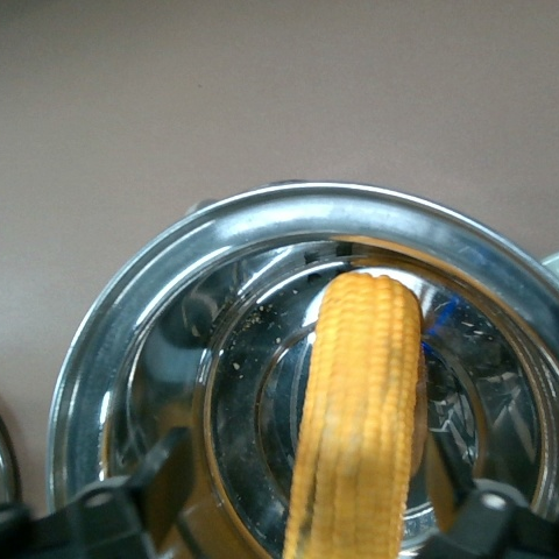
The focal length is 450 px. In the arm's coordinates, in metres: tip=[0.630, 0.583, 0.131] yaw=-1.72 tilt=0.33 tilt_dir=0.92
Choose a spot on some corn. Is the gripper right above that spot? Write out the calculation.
Corn: at (353, 460)
Where the gripper would land: (322, 438)
Offset right in the image ≈ 0.012 m
Offset up in the image ≈ -0.007 m
Image right, in the arm's axes = (cos(yaw), sin(yaw)) = (cos(-1.72), sin(-1.72)) = (-0.149, -0.989)
Image up, in the arm's axes = (-sin(yaw), cos(yaw)) = (0.989, -0.149)
Move = offset right * image right + offset up * image up = 0.012 * (-0.149, -0.989) + (-0.007) * (0.989, -0.149) = (-0.009, -0.011) m
New position = tip + move = (0.630, 0.583) + (-0.009, -0.011) = (0.621, 0.572) m
Distance to move = sqrt((-0.009)^2 + (-0.011)^2) = 0.014 m
Lined up (within 0.02 m)? 0.014 < 0.02, so yes
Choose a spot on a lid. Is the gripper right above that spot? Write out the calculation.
Lid: at (195, 340)
Where the gripper would land: (322, 438)
Offset right in the image ≈ -0.068 m
Offset up in the image ≈ 0.035 m
Image right, in the arm's axes = (cos(yaw), sin(yaw)) = (cos(-1.72), sin(-1.72)) = (-0.149, -0.989)
Image up, in the arm's axes = (-sin(yaw), cos(yaw)) = (0.989, -0.149)
Move = offset right * image right + offset up * image up = -0.068 * (-0.149, -0.989) + 0.035 * (0.989, -0.149) = (0.045, 0.062) m
New position = tip + move = (0.630, 0.583) + (0.045, 0.062) = (0.675, 0.645) m
Distance to move = sqrt(0.045^2 + 0.062^2) = 0.077 m
Lined up (within 0.02 m)? 0.077 >= 0.02, so no
